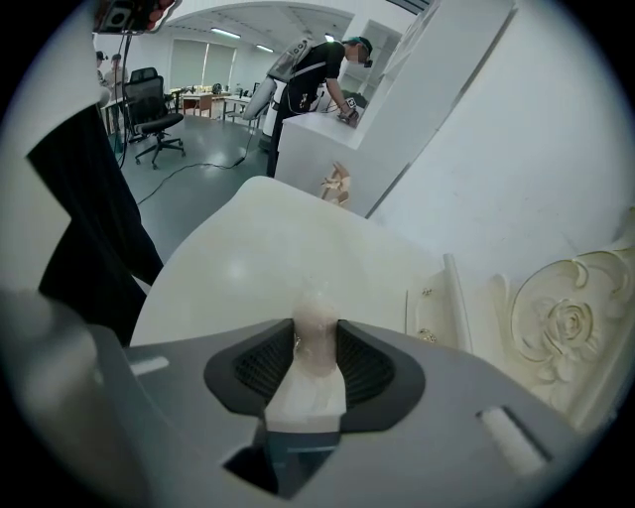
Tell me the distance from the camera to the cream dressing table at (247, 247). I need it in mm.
~172 mm.

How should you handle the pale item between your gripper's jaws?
Hold it with a gentle, steady grip so that it doesn't slip or get crushed.

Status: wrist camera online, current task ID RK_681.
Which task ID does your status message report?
The status message reports task ID RK_681.

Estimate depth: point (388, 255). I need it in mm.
~258 mm.

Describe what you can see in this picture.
A gripper holds a pale object over a cream tabletop with carved floral decoration beside it, while a person wearing a cap and a backpack leans over a white surface in a bright room with an office chair.

